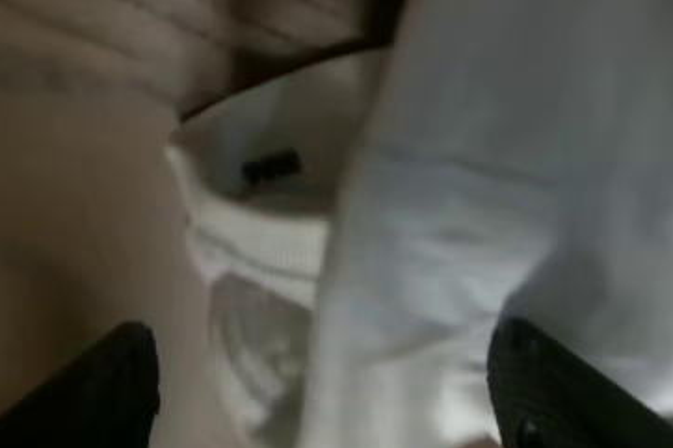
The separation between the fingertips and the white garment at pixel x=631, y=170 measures 0.063 m.
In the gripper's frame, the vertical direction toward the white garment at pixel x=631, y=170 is up.
